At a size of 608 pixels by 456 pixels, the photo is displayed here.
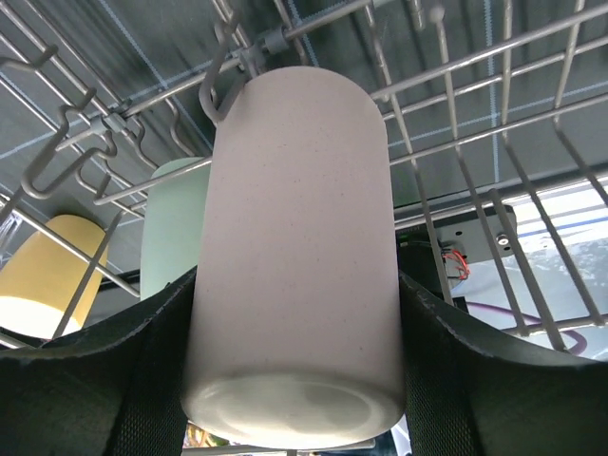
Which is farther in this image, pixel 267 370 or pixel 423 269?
pixel 423 269

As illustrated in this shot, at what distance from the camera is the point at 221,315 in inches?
3.78

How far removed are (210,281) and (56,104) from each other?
0.257 metres

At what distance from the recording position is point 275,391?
9.0 cm

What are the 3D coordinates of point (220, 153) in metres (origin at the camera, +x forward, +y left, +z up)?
(0.132, 0.030, 0.026)

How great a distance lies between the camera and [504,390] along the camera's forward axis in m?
0.061

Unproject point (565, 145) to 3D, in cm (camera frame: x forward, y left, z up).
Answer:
(21.8, -15.4, 4.9)

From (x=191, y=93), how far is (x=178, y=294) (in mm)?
195

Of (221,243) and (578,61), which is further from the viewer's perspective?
(578,61)

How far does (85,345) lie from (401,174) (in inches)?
10.93

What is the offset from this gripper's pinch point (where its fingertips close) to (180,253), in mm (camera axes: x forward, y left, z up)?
(56, 66, 4)

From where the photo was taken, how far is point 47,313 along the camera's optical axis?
315 mm

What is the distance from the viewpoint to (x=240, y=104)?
5.48 inches

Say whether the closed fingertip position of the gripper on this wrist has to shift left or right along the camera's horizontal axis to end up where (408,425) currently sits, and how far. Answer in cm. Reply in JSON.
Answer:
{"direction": "right", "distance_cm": 3.6}

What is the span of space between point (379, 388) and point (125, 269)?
1.397 feet

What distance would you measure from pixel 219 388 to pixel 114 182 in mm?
298

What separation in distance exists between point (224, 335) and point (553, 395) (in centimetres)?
6.9

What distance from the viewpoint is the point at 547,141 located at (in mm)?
278

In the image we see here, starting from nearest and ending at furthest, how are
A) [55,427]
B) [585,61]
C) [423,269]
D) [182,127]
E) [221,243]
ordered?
[55,427] < [221,243] < [585,61] < [182,127] < [423,269]

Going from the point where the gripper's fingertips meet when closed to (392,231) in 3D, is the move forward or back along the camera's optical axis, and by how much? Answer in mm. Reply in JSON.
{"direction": "back", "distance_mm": 23}

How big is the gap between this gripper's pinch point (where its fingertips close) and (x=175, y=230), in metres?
0.096

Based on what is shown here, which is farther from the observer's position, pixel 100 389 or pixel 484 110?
pixel 484 110

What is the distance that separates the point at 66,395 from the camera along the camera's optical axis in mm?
59

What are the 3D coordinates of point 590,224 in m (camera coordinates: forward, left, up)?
(0.339, -0.263, 0.003)

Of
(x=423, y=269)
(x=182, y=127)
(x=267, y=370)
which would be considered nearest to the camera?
(x=267, y=370)

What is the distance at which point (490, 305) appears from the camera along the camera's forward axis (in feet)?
1.476

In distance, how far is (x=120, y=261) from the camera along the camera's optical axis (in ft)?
1.425
